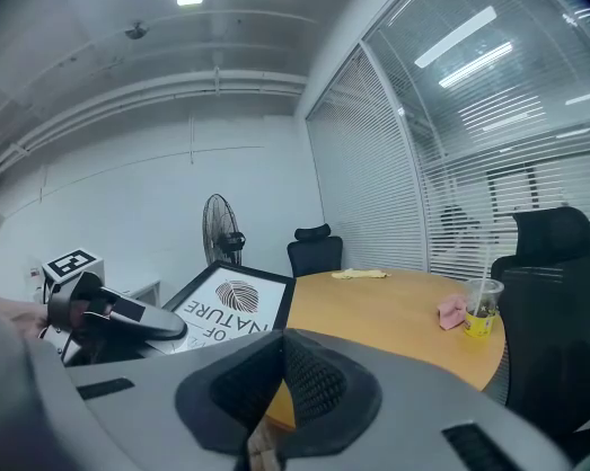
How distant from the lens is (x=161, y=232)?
5.107 ft

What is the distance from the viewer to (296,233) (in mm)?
1683

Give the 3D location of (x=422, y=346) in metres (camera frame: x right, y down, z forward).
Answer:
(0.295, 0.248, 0.296)

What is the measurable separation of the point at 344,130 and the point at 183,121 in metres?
1.914

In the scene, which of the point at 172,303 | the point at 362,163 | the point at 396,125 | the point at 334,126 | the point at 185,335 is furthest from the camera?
the point at 334,126

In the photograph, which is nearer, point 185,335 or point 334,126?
point 185,335

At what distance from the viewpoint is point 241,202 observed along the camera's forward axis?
1832mm

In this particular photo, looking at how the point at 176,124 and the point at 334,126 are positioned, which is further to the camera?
the point at 176,124

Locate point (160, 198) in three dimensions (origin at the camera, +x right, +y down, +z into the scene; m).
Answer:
(-1.476, -0.424, 1.569)

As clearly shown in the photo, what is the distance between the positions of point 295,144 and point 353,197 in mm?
1195

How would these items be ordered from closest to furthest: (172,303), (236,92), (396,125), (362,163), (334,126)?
(172,303) → (396,125) → (362,163) → (334,126) → (236,92)

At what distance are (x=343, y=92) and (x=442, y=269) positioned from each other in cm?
150.8

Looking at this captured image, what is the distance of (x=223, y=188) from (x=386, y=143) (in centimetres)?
160.4

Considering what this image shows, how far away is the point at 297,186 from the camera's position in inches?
78.16

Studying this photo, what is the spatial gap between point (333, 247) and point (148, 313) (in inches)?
58.97

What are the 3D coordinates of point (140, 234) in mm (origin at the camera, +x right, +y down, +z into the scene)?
(-1692, -26, 1473)

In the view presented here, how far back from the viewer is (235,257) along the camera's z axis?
1.370m

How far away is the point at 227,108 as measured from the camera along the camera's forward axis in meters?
1.857

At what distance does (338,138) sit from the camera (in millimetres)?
1402

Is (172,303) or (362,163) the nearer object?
(172,303)

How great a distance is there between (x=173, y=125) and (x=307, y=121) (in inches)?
65.39

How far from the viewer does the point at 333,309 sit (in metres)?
0.577

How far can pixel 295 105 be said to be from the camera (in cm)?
202.7
